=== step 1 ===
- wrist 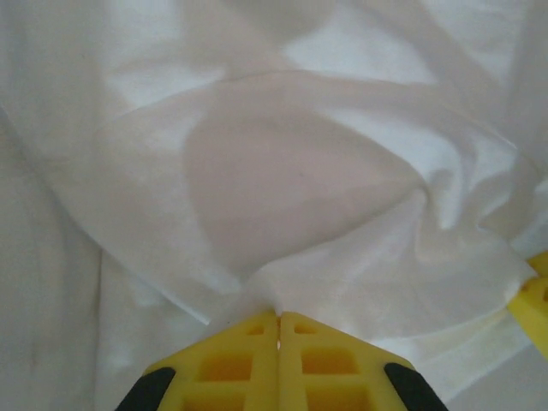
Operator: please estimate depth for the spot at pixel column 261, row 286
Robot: The distance between the camera and the spot at pixel column 261, row 286 comes out to 12.9 cm.
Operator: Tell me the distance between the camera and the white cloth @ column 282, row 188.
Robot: From the lens, the white cloth @ column 282, row 188 is about 14.2 cm away.
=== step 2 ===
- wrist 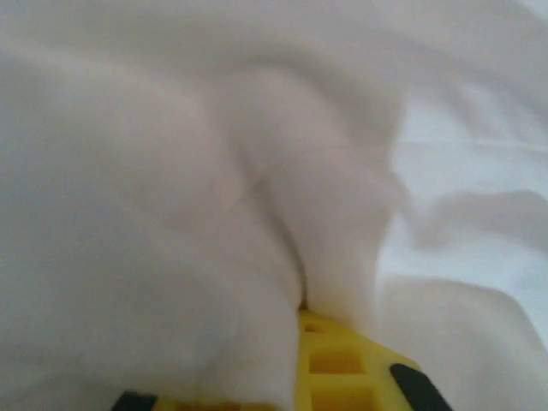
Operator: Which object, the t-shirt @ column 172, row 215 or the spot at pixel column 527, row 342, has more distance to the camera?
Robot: In this photo, of the t-shirt @ column 172, row 215 and the spot at pixel column 527, row 342, the more distant one is the spot at pixel column 527, row 342.
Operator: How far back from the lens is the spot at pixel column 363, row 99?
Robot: Along the camera's viewing axis, the spot at pixel column 363, row 99 is 9.9 cm out.
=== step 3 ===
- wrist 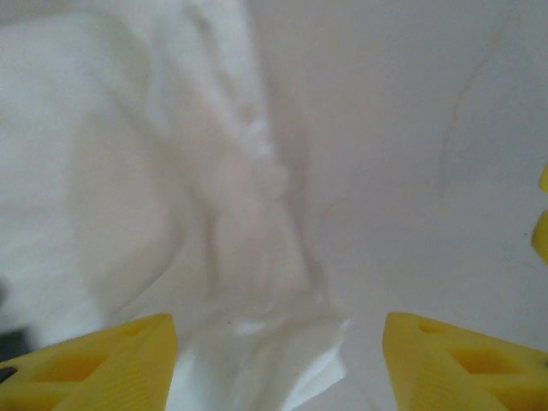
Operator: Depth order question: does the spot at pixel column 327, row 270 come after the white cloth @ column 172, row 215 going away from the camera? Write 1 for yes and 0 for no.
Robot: 1
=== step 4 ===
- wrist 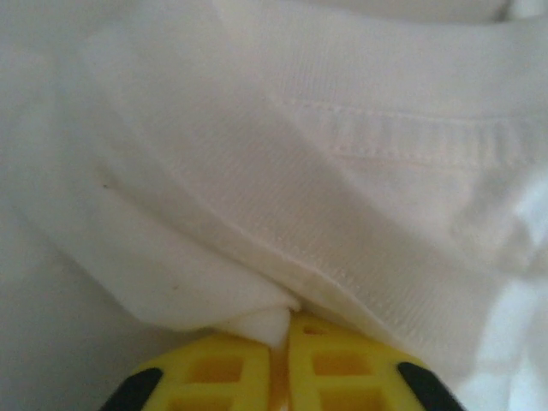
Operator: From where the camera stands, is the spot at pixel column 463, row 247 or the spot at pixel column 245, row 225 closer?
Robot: Of the two, the spot at pixel column 463, row 247 and the spot at pixel column 245, row 225, the one nearest the camera is the spot at pixel column 245, row 225.
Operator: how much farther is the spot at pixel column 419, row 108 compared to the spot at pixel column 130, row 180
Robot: Measured from the camera, the spot at pixel column 419, row 108 sits behind the spot at pixel column 130, row 180 by 3.0 cm.
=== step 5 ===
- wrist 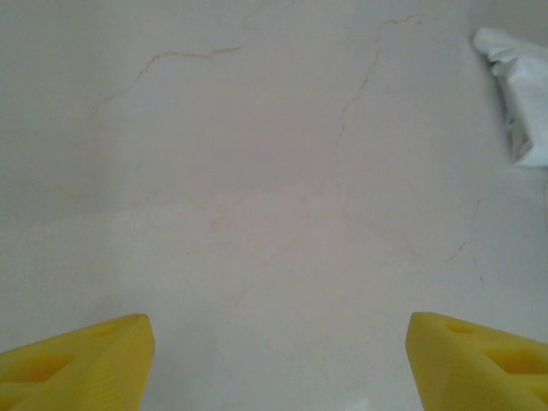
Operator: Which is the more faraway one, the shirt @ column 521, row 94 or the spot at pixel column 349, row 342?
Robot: Ranking the shirt @ column 521, row 94 and the spot at pixel column 349, row 342 by depth, the farther comes out as the shirt @ column 521, row 94.
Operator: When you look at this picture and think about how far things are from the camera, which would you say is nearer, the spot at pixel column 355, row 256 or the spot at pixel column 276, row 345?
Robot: Of the spot at pixel column 355, row 256 and the spot at pixel column 276, row 345, the one in front from the camera's view is the spot at pixel column 276, row 345.
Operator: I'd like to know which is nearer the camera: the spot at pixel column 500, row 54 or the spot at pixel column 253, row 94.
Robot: In this photo, of the spot at pixel column 500, row 54 and the spot at pixel column 253, row 94, the one closer to the camera is the spot at pixel column 253, row 94.
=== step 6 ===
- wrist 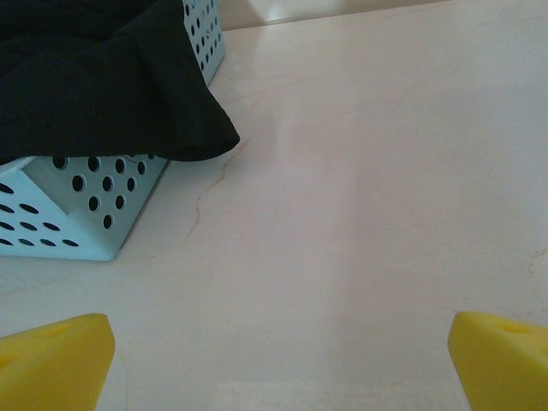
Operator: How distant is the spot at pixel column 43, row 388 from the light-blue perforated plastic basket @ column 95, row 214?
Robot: The distance of the light-blue perforated plastic basket @ column 95, row 214 from the spot at pixel column 43, row 388 is about 12.4 cm.
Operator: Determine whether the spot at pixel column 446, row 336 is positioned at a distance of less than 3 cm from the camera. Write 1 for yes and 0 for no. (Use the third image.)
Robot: 0
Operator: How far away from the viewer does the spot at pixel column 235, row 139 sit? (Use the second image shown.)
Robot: Seen from the camera, the spot at pixel column 235, row 139 lies at a depth of 9.2 cm.
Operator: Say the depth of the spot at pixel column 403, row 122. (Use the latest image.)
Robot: The scene depth at the spot at pixel column 403, row 122 is 24.3 cm.
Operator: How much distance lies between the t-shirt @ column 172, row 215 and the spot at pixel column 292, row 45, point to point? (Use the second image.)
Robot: A straight line from the t-shirt @ column 172, row 215 to the spot at pixel column 292, row 45 would be 5.8 cm long.
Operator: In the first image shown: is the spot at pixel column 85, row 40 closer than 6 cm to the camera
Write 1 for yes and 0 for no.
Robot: 0
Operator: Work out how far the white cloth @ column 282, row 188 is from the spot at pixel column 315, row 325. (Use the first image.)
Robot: The segment joining the white cloth @ column 282, row 188 and the spot at pixel column 315, row 325 has a length of 7.1 cm.
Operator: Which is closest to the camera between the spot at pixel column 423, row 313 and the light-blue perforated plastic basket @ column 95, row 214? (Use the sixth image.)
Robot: Looking at the spot at pixel column 423, row 313 and the light-blue perforated plastic basket @ column 95, row 214, what sits nearer the lens is the spot at pixel column 423, row 313.
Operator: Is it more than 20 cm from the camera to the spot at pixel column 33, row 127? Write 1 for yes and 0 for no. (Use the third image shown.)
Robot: 0
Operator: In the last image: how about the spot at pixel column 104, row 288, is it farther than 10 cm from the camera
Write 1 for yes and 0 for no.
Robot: 1
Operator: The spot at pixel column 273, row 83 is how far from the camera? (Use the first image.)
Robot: From the lens, the spot at pixel column 273, row 83 is about 13.7 cm away.
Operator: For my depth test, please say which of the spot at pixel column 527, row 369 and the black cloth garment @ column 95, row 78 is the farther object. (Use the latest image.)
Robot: Between the spot at pixel column 527, row 369 and the black cloth garment @ column 95, row 78, the greater distance from the camera belongs to the black cloth garment @ column 95, row 78.
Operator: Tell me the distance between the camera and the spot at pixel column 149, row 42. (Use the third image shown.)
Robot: The spot at pixel column 149, row 42 is at a depth of 17.5 cm.
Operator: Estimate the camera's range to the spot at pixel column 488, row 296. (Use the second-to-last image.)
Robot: Seen from the camera, the spot at pixel column 488, row 296 lies at a depth of 30.1 cm.
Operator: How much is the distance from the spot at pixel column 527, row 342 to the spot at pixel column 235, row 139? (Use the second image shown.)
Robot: Measured in 3D, the distance from the spot at pixel column 527, row 342 to the spot at pixel column 235, row 139 is 11.9 cm.
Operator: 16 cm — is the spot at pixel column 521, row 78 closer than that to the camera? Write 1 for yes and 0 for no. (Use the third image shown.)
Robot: 0
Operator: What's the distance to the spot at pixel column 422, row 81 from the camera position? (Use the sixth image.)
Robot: The estimated depth of the spot at pixel column 422, row 81 from the camera is 27.3 cm.
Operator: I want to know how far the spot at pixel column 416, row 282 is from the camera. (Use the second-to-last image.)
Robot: The spot at pixel column 416, row 282 lies at roughly 27.3 cm from the camera.
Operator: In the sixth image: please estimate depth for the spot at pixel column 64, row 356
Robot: The spot at pixel column 64, row 356 sits 7.6 cm from the camera.
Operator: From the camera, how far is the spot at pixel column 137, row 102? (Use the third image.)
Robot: Relative to the camera, the spot at pixel column 137, row 102 sits at a depth of 17.3 cm.
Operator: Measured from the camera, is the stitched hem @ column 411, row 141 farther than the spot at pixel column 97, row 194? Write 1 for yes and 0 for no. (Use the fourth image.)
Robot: 1
